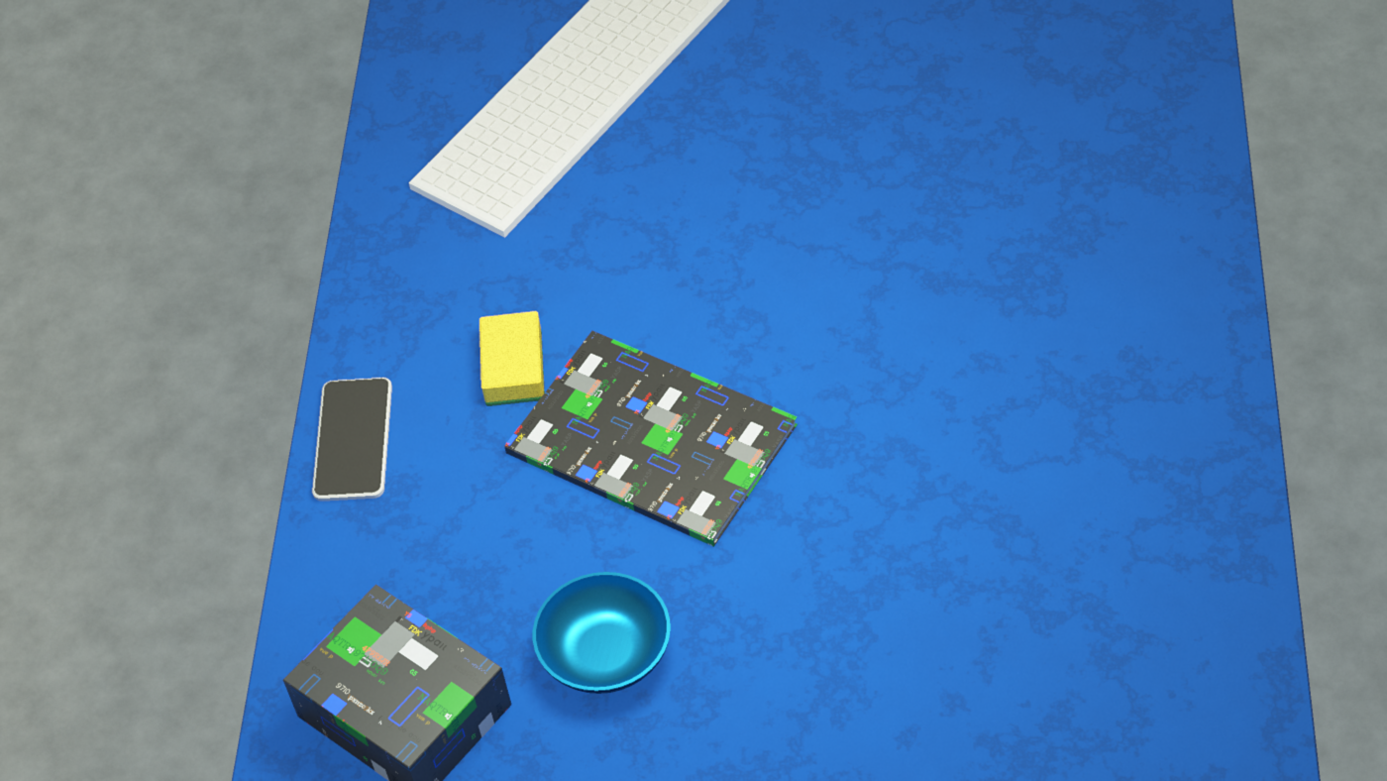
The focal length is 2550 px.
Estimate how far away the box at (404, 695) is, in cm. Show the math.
True size ≈ 16.9 cm
Endpoints: (323, 638), (475, 745)
Size in the image = √((475 - 323)² + (745 - 638)²) = 186 px
Distance = focal length × true size / size in the image = 2550 × 16.9 / 186 = 231.7 cm
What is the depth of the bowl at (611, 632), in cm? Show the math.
True size ≈ 12.6 cm
Endpoints: (533, 632), (669, 632)
Size in the image = 669 - 533 = 136 px
Distance = focal length × true size / size in the image = 2550 × 12.6 / 136 = 236.2 cm
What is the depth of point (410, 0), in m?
2.92
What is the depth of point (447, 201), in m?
2.71
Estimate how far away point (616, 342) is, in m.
2.58
